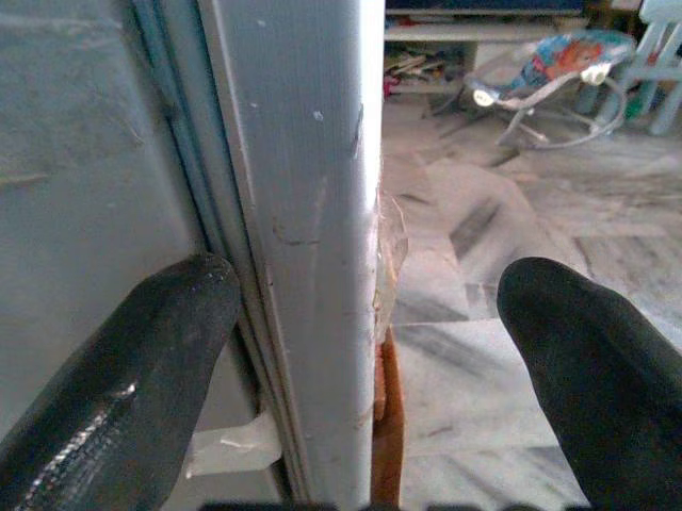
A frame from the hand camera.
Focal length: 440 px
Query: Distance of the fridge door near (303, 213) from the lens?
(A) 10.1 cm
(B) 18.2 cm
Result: (A)
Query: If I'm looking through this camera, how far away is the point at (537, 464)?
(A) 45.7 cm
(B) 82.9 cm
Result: (B)
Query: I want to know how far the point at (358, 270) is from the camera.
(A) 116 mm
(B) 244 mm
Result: (A)
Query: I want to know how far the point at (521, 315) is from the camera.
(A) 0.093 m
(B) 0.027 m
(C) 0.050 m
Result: (A)
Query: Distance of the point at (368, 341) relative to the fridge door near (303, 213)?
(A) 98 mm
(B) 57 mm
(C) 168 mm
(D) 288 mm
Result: (B)
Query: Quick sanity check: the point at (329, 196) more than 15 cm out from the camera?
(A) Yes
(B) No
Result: (B)
